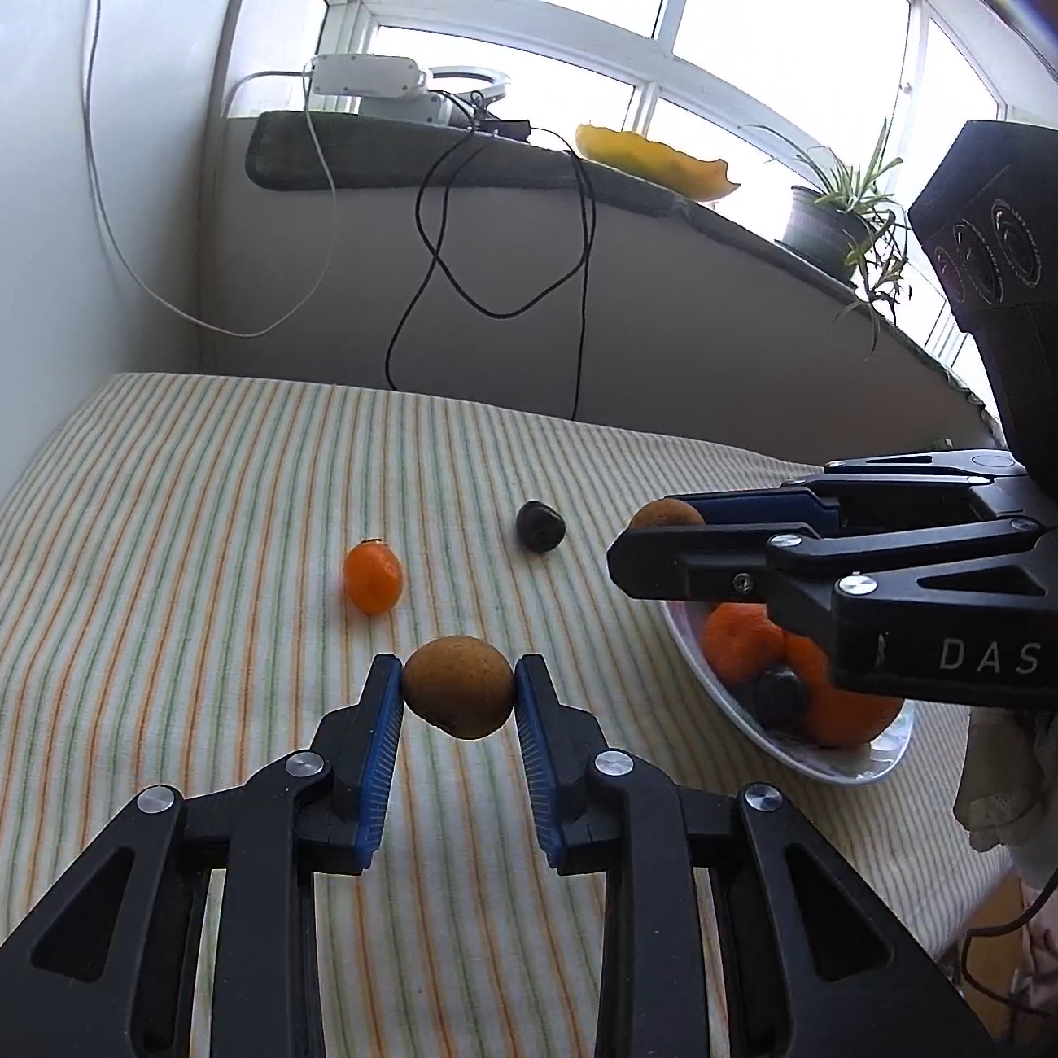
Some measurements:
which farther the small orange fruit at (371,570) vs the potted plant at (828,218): The potted plant
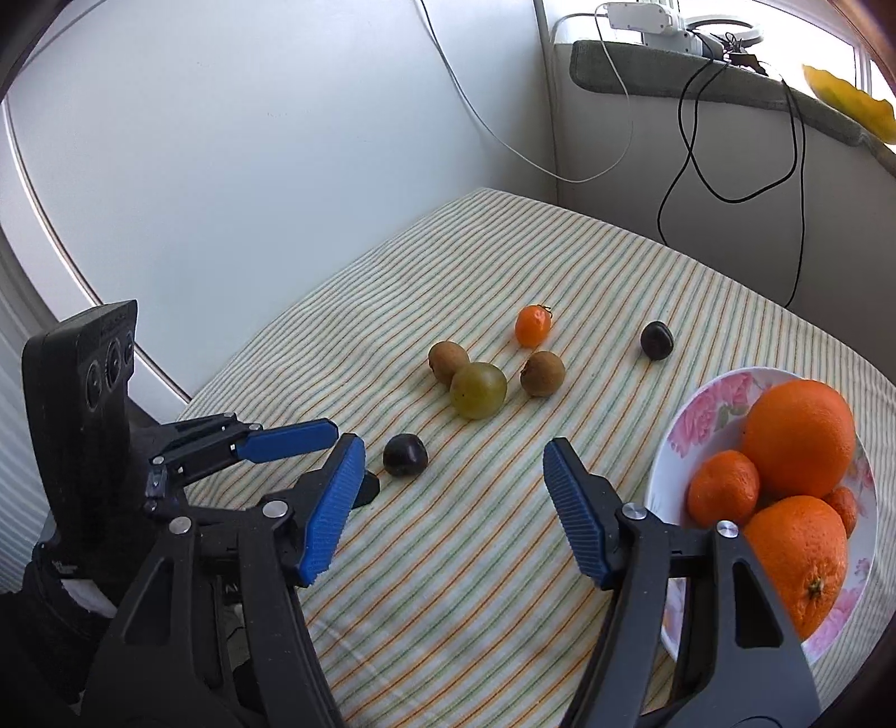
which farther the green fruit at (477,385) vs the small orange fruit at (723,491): The green fruit
